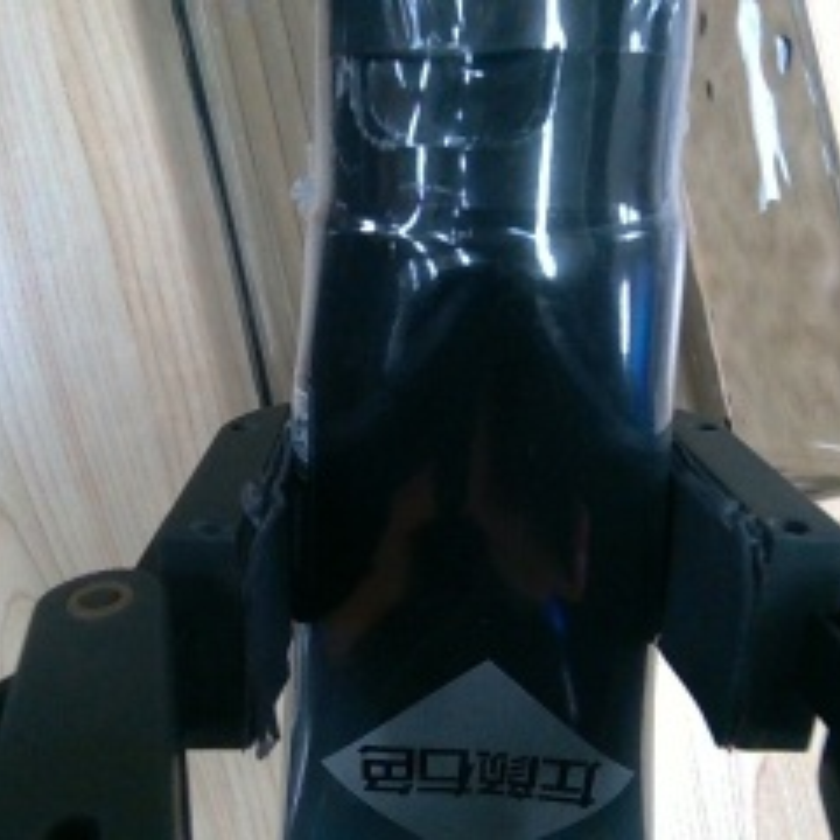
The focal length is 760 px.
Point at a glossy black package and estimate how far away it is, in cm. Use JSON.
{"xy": [481, 421], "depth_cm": 7.8}
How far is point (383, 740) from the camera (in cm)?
8.4
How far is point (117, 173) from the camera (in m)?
0.250
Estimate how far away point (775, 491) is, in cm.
7.9
